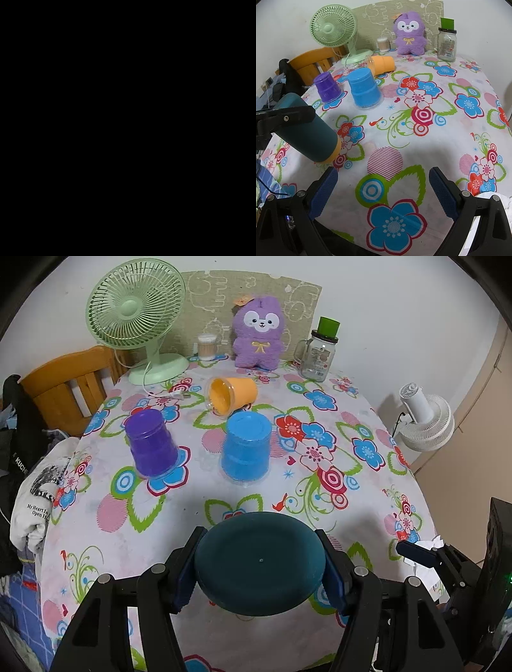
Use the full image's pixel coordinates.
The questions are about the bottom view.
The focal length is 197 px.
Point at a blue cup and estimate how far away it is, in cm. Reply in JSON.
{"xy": [247, 448], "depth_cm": 21.8}
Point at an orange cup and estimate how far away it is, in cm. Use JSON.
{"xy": [234, 394], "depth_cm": 29.6}
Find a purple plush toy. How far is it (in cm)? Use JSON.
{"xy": [258, 333], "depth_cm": 39.3}
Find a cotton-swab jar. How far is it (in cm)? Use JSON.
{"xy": [207, 346], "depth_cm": 44.2}
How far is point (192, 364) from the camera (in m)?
0.461
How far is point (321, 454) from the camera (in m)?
0.324
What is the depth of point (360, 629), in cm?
3.9
